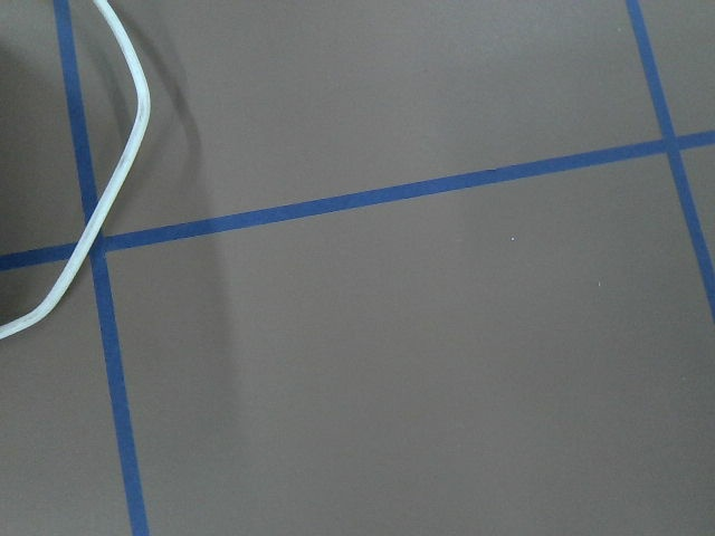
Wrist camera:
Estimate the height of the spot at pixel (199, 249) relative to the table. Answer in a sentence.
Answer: It's 0.0 cm up.
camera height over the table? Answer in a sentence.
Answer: The camera is at 34.2 cm.
